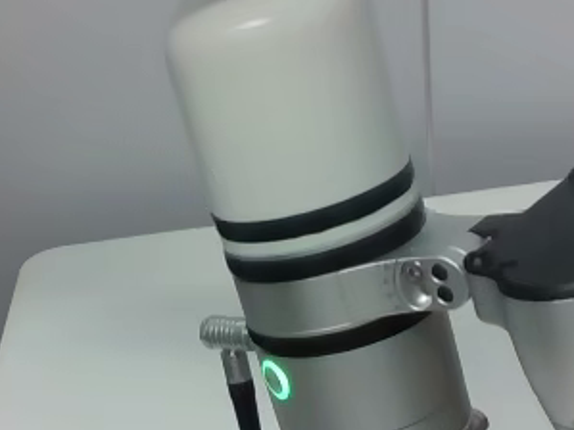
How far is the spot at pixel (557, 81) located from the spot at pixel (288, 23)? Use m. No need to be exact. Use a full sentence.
The real-world distance between the spot at pixel (557, 81) and the spot at pixel (288, 23) is approximately 0.61 m.
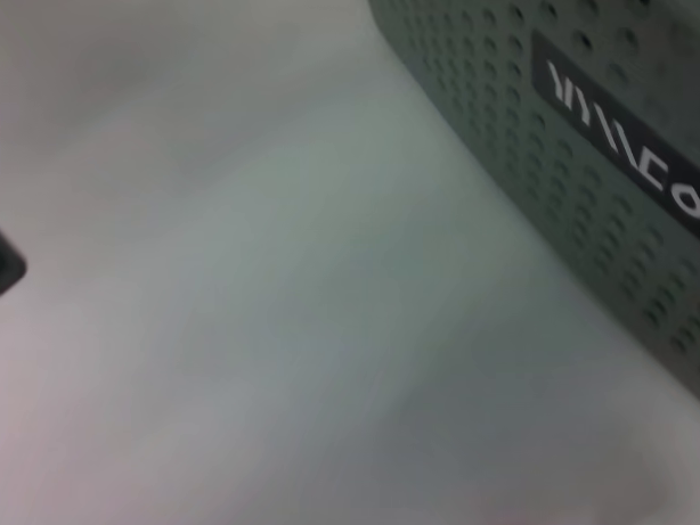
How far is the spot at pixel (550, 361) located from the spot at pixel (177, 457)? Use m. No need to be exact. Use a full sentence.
The real-world distance between the spot at pixel (550, 361) and the spot at pixel (177, 457) is approximately 0.14 m.
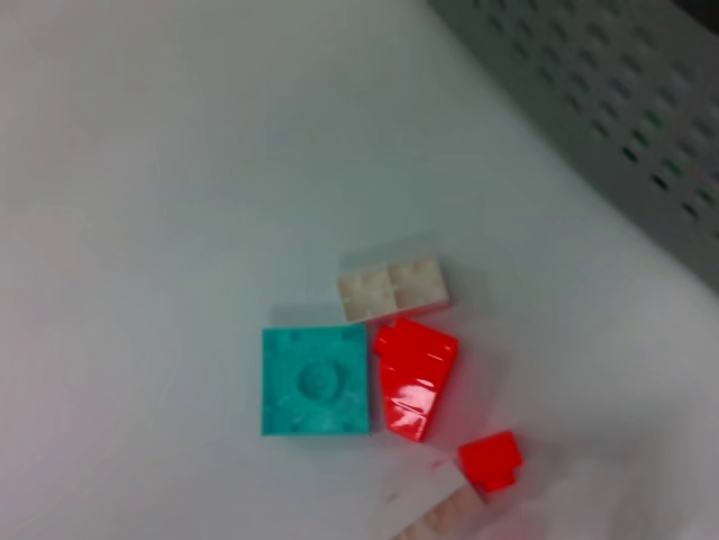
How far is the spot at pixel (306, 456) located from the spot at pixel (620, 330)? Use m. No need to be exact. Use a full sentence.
The real-world distance between the spot at pixel (306, 456) and the spot at pixel (620, 330) is approximately 0.10 m.
